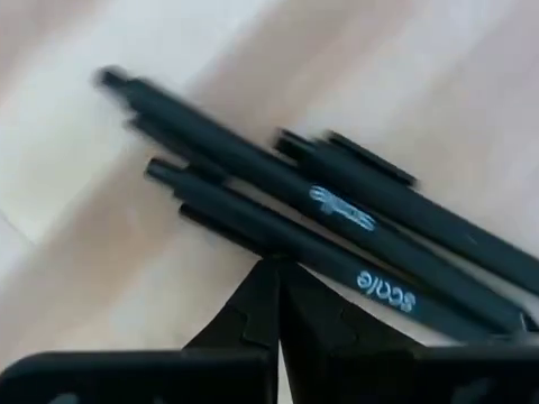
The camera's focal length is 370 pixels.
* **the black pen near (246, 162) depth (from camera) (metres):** 0.09
